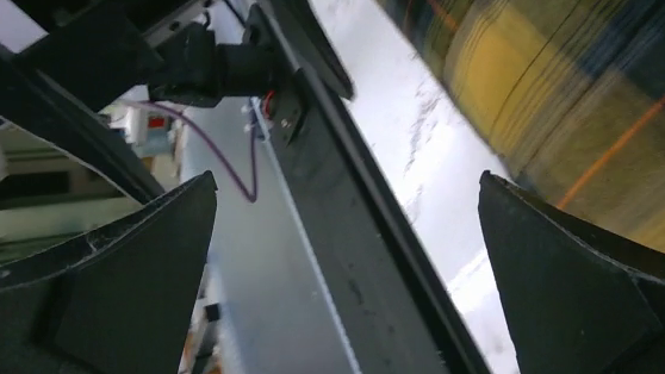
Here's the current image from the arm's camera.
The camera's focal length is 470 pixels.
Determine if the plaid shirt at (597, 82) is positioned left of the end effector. no
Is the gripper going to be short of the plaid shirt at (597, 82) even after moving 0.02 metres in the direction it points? yes
